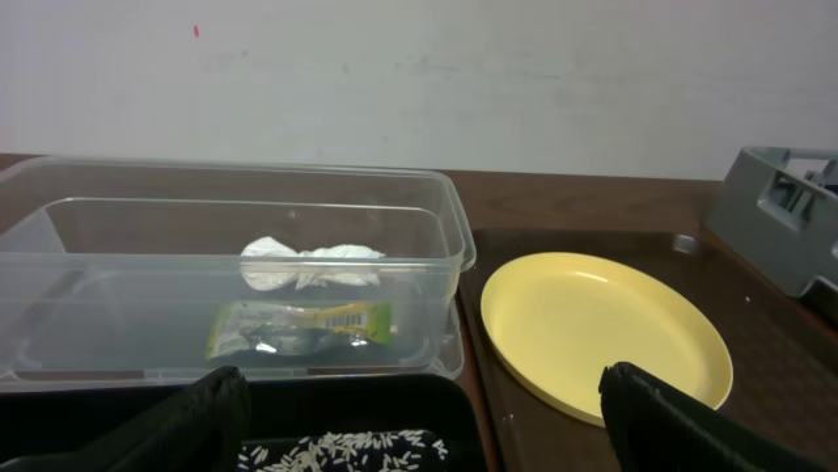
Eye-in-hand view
The forward distance from the fingertips along the gripper's axis to the pale-yellow plate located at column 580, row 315 is 8.8 in.
The horizontal offset in the image from the tool tip to the pale-yellow plate is 5.3 in to the right.
